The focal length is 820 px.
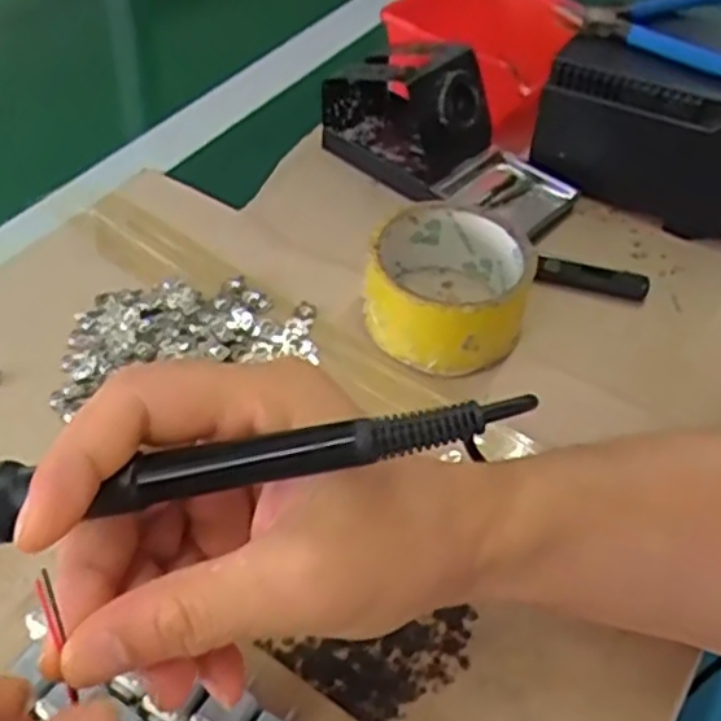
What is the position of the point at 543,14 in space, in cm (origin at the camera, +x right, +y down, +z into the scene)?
(12.3, -23.2, 56.2)

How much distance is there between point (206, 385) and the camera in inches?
8.82

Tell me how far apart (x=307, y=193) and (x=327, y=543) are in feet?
1.122

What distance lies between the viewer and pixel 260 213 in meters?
0.507

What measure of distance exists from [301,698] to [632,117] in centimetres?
37.6

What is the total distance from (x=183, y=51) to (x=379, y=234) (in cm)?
129.7

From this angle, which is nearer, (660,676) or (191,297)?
(660,676)

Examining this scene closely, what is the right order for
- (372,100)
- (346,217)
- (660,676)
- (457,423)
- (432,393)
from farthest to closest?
1. (372,100)
2. (346,217)
3. (432,393)
4. (660,676)
5. (457,423)

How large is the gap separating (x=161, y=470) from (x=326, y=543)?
1.94 inches

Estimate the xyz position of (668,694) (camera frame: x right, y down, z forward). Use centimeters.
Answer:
(12.2, 13.3, 32.7)

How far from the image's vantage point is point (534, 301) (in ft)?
1.545

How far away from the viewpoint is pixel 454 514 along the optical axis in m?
0.247

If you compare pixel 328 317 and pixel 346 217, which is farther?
pixel 346 217

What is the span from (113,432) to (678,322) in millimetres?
359

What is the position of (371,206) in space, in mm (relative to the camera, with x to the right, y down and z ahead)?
(7, -99, 531)

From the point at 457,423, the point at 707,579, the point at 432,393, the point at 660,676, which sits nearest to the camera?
the point at 457,423

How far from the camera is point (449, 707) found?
1.042 feet

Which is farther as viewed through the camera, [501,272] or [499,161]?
[499,161]

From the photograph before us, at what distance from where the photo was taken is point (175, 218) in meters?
0.504

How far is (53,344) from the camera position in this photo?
0.429 metres

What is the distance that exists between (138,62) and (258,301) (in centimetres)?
82.0

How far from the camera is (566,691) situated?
1.062ft

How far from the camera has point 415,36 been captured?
0.558 metres
